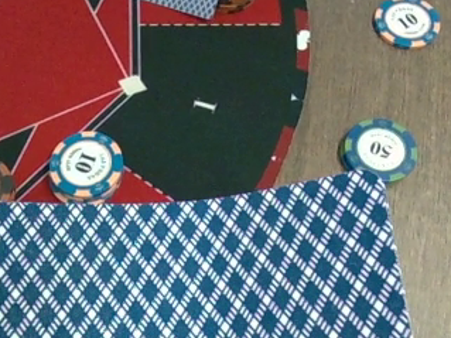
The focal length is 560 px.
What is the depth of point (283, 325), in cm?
7.4
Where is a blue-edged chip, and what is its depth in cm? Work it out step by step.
Pixel: (379, 147)
Endpoints: (346, 136), (417, 161)
Span in the image = sqrt((417 - 346)^2 + (161 - 136)^2) = 75 px
Physical span: about 4.1 cm
Distance = focal length * physical span / span in the image = 560 * 4.1 / 75 = 30.6 cm
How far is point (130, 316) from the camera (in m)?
0.076
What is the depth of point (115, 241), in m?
0.080
